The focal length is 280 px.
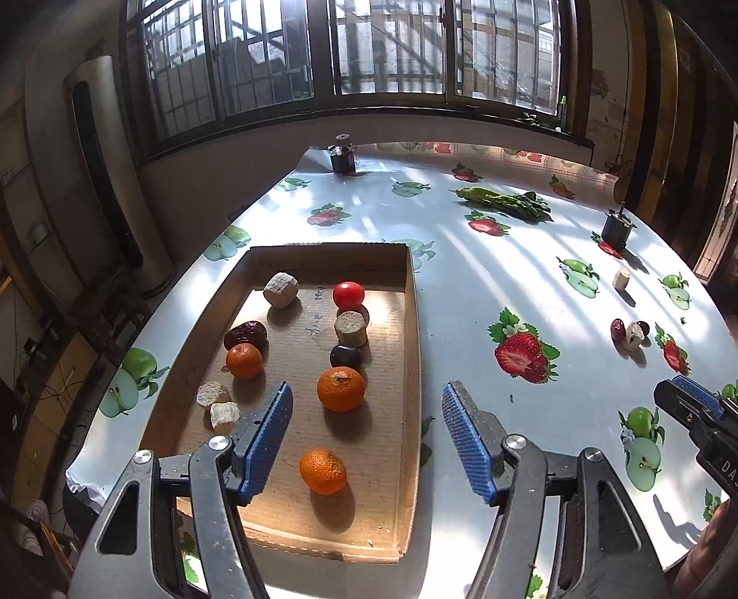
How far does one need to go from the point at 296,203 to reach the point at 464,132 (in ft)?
3.272

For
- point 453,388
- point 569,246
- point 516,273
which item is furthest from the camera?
point 569,246

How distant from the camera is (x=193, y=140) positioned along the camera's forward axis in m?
1.206

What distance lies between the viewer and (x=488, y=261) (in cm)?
34.9

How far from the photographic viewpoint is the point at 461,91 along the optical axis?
1.030 metres

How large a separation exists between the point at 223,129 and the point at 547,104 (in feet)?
5.843

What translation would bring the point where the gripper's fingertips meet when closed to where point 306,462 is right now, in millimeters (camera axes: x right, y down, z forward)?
(-39, 62, 28)

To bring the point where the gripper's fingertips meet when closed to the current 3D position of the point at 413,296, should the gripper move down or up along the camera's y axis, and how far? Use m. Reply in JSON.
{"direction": "up", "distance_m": 0.048}

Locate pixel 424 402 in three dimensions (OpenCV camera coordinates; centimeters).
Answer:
(4.6, 7.5, 22.0)

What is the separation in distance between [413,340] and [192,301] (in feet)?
0.900

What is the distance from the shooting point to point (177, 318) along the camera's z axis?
28.7 cm

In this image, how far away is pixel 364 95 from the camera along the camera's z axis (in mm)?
1111

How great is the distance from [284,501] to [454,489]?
0.122 m

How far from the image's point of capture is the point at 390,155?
25.86 inches

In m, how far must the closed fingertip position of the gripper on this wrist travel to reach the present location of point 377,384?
0.105

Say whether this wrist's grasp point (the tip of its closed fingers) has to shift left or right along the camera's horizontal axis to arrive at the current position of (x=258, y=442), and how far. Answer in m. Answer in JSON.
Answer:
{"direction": "left", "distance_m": 0.034}

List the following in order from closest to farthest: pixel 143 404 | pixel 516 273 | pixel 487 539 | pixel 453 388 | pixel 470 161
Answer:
pixel 453 388, pixel 487 539, pixel 143 404, pixel 516 273, pixel 470 161

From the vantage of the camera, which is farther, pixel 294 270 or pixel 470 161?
pixel 470 161

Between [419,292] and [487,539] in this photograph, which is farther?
[419,292]

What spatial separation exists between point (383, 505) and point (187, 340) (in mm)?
222

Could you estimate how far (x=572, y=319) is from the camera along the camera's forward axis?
10.65 inches

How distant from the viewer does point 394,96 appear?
1.097m

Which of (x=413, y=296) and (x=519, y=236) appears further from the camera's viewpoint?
(x=519, y=236)

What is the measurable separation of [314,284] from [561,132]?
1455mm

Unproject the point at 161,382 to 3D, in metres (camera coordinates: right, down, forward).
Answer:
(-0.218, 0.076, 0.234)

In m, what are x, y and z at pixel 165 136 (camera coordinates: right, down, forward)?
(-1.426, -1.227, 1.329)

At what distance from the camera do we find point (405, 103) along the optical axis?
110.1 cm
